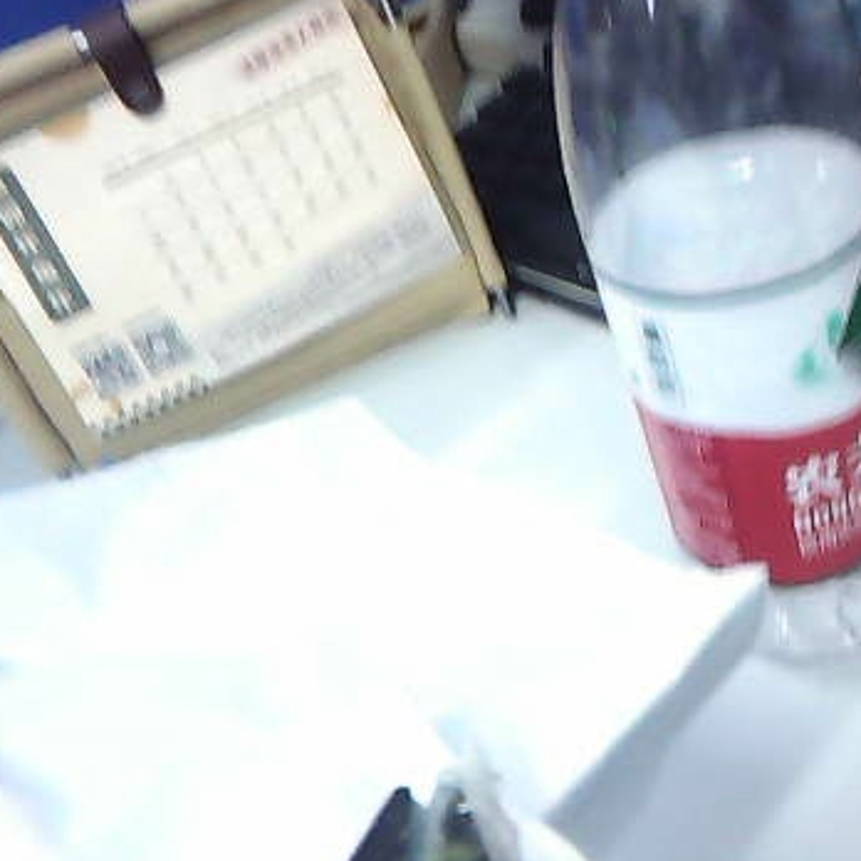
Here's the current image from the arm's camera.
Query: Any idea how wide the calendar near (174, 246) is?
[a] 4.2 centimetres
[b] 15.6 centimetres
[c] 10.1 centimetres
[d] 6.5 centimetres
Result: c
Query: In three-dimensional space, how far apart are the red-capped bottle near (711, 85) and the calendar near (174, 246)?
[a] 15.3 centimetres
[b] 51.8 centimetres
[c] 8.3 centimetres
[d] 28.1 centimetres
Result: d
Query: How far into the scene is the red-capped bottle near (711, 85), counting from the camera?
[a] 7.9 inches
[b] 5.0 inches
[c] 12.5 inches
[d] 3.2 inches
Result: a
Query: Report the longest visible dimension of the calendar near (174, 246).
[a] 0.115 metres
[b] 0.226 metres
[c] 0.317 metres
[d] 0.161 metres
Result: d
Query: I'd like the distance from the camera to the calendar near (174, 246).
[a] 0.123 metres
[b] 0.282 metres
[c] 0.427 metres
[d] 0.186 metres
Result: c
